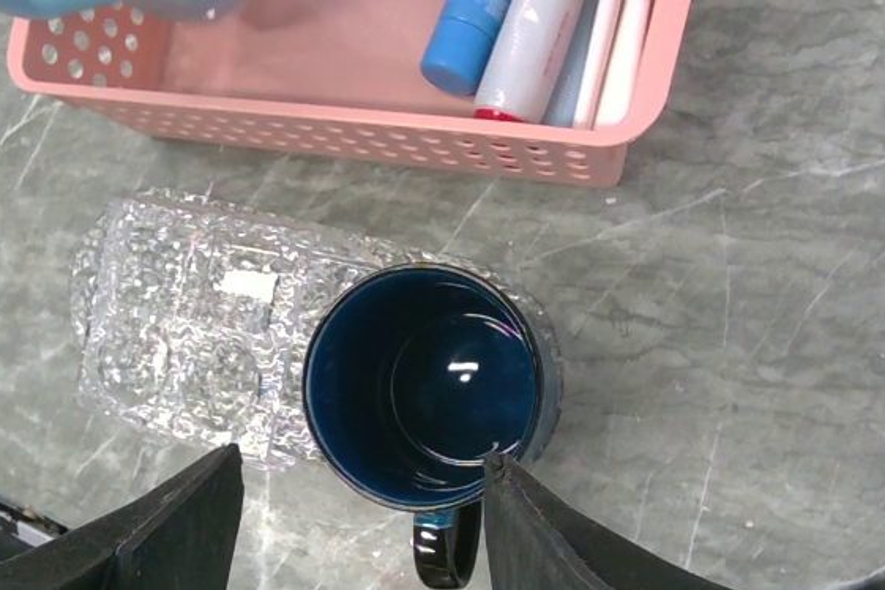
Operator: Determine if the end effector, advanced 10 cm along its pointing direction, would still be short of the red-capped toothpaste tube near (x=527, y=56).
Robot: yes
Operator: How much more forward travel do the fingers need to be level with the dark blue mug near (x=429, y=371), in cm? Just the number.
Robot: 12.8
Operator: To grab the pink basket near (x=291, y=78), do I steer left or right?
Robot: left
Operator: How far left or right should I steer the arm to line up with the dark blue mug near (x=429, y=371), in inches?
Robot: right 1.0
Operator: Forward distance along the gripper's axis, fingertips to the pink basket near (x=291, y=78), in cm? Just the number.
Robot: 27.6
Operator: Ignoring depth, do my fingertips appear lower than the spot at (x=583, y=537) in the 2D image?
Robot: no
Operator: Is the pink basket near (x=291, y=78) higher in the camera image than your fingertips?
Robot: yes
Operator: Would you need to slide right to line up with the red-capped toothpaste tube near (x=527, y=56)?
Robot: yes
